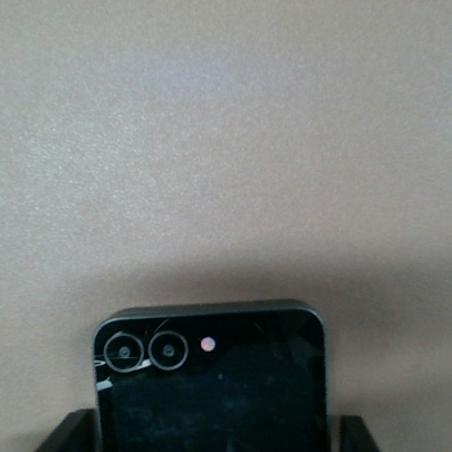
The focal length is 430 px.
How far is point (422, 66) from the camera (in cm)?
14.2
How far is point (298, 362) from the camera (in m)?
0.132
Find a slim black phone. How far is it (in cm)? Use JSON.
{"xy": [212, 401], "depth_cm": 13.1}
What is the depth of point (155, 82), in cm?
13.9
